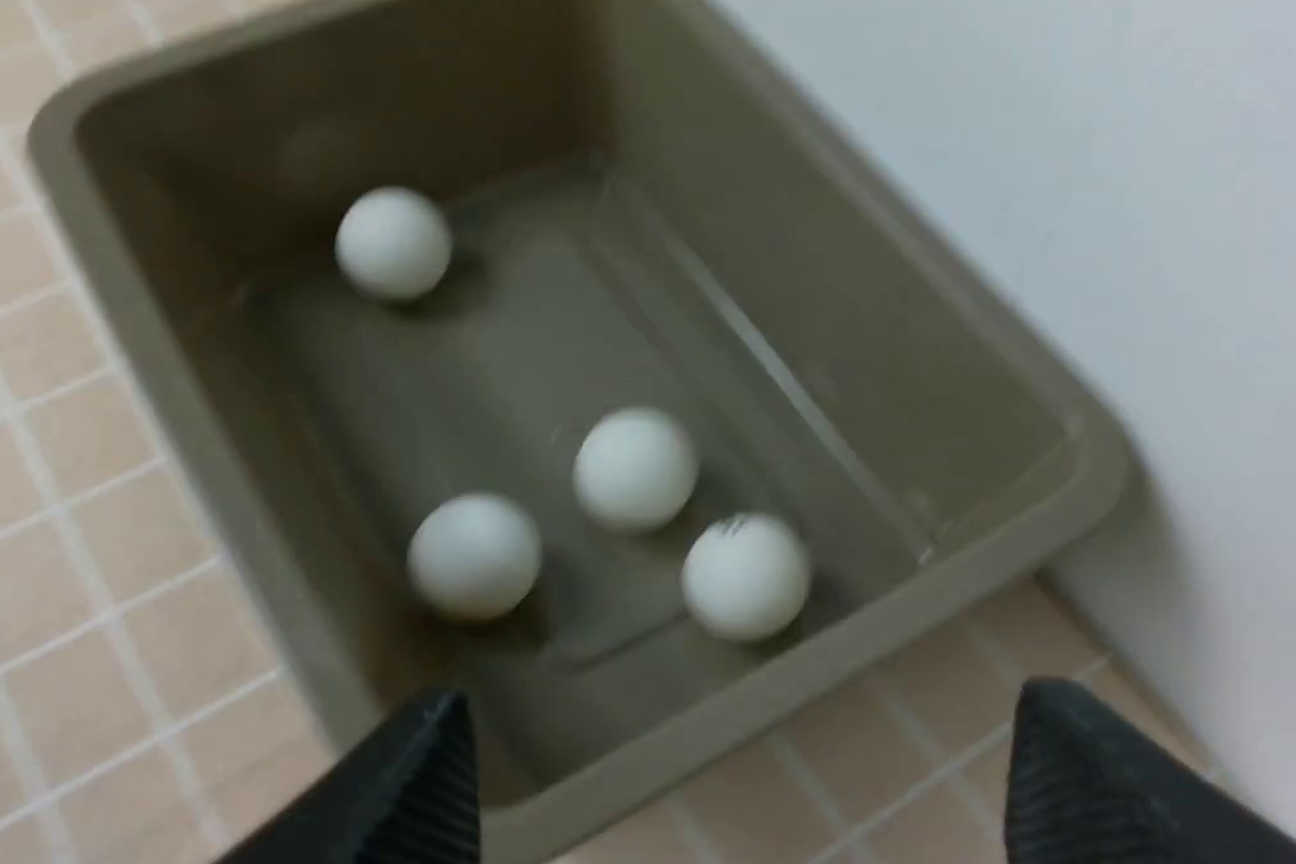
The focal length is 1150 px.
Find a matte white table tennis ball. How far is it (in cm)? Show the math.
Position in the image: (393, 244)
Edge pixels: (343, 219), (445, 270)
Size in the image = √((445 − 343)² + (270 − 219)²) = 114 px
Real size ≈ 4.1 cm
Depth = focal length × real size / size in the image = 1150 × 4.1 / 114 = 41.4 cm
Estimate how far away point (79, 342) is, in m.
0.43
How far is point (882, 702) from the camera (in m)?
0.37
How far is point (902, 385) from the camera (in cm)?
37.3
